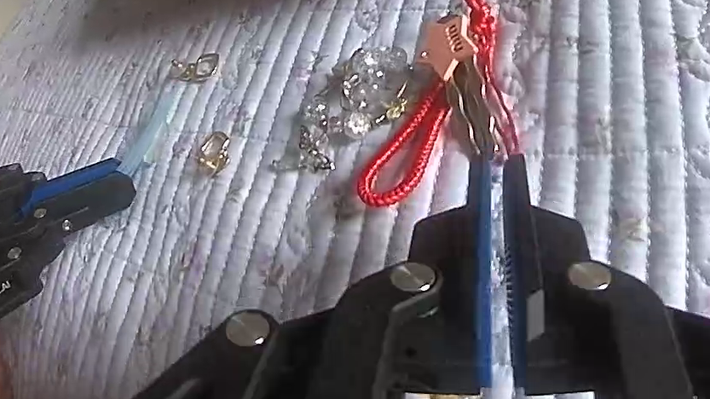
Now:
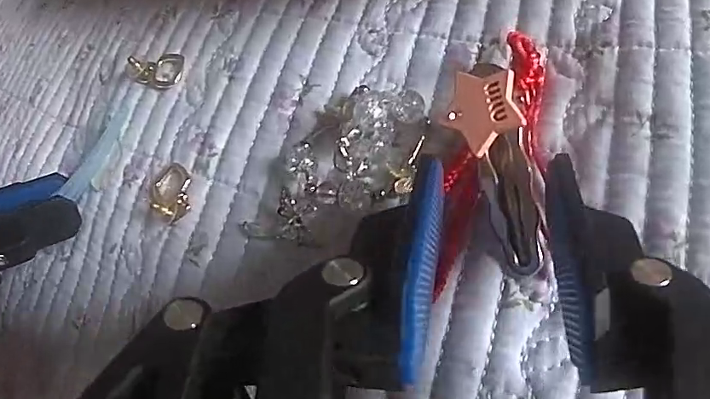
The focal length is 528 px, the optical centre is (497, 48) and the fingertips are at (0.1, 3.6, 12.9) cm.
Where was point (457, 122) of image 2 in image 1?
[428, 58]
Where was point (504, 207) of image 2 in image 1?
[467, 114]
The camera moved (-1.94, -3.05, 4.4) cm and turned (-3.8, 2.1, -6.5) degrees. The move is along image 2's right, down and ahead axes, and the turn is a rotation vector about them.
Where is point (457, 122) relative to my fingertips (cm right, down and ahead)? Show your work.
Match in image 1: (428, 58)
Lens distortion: small
Without the rotation = (428, 58) rotated by (3.8, -2.1, 6.5) degrees = (409, 14)
Disparity in y = 14 - 122 = -108 px
Pixels from centre = 14 - 48 = -34 px
Depth = (focal length × move down - pixels from centre × move ahead) / disparity = (528 × (-3.05) - (-34) × 4.4) / (-108) = (-1610.4 - (-149.6)) / (-108) = -1460.8 / (-108) = 13.5 cm
Right of the camera = (x - centre x) × depth / focal length = (457 - 497) × 13.5 / 528 = -1.0 cm
Down from the camera = (y - centre y) × depth / focal length = (122 - 48) × 13.5 / 528 = 1.9 cm
Offset = (right, down, depth) - fingertips = (-1.0, 1.9, 13.5) - (0.1, 3.6, 12.9) = (-1.1, -1.7, 0.6) cm
Between the fingers? maybe
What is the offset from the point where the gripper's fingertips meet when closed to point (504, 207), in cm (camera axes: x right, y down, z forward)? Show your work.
Match in image 1: (467, 114)
Lens distortion: small
Without the rotation = (467, 114) rotated by (3.8, -2.1, 6.5) degrees = (443, 74)
Disparity in y = 74 - 207 = -133 px
Pixels from centre = 74 - 48 = 26 px
Depth = (focal length × move down - pixels from centre × move ahead) / disparity = (528 × (-3.05) - 26 × 4.4) / (-133) = (-1610.4 - 114.4) / (-133) = -1724.8 / (-133) = 13.0 cm
Right of the camera = (x - centre x) × depth / focal length = (504 - 497) × 13.0 / 528 = 0.2 cm
Down from the camera = (y - centre y) × depth / focal length = (207 - 48) × 13.0 / 528 = 3.9 cm
Offset = (right, down, depth) - fingertips = (0.2, 3.9, 13.0) - (0.1, 3.6, 12.9) = (0.1, 0.3, 0.1) cm
Between the fingers? yes
